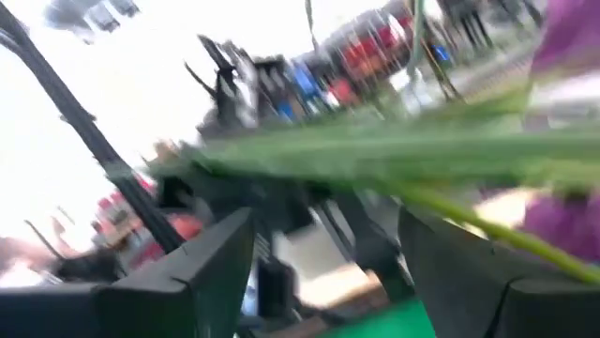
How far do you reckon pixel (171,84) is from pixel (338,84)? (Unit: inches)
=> Looks like 72.8 in.
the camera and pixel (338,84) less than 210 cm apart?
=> No
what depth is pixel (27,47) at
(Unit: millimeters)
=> The depth is 557 mm.
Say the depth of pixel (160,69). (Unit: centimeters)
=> Close to 325.8 cm.
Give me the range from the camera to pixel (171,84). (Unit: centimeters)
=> It's about 329.6 cm away.
